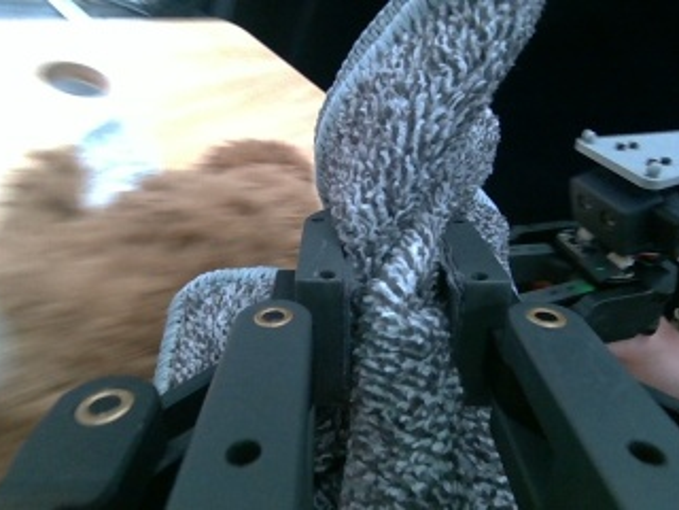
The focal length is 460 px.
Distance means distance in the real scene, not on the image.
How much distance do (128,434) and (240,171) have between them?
0.324 metres

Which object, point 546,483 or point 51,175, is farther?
point 51,175

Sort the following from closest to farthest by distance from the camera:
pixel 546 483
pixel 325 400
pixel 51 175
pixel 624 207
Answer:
1. pixel 546 483
2. pixel 325 400
3. pixel 624 207
4. pixel 51 175

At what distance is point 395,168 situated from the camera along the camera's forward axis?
92 millimetres

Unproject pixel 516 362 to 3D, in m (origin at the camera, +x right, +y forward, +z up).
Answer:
(0.027, 0.068, -0.016)

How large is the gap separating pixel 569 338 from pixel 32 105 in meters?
0.376

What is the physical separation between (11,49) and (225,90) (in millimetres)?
168

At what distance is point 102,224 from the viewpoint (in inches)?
11.06

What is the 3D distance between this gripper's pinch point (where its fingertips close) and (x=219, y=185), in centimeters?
25.7

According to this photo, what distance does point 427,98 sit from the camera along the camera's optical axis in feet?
0.295

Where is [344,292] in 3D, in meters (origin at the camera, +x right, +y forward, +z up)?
(0.001, 0.082, -0.007)

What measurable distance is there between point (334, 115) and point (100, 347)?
193 mm

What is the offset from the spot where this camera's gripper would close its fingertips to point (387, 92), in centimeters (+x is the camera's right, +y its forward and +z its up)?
(0.1, -1.8, 2.7)

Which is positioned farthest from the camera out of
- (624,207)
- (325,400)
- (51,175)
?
(51,175)

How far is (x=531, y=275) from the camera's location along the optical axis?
0.250 metres

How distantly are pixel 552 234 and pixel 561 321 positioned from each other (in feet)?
0.671

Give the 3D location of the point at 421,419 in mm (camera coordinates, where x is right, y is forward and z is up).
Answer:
(14, 80, -29)

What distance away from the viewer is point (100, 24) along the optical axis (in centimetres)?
43.9

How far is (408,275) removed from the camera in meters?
0.089

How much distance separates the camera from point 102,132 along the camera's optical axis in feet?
1.105

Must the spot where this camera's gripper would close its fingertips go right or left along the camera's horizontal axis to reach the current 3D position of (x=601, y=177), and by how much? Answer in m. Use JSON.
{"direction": "right", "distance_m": 0.124}

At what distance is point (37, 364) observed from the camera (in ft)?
0.699

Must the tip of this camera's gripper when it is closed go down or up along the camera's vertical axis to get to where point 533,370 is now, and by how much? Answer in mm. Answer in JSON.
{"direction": "down", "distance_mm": 21}

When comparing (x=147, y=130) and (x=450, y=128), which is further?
(x=147, y=130)

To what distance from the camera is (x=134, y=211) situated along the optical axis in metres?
0.298

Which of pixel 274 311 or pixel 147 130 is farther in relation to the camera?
pixel 147 130

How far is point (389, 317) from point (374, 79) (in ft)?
0.151
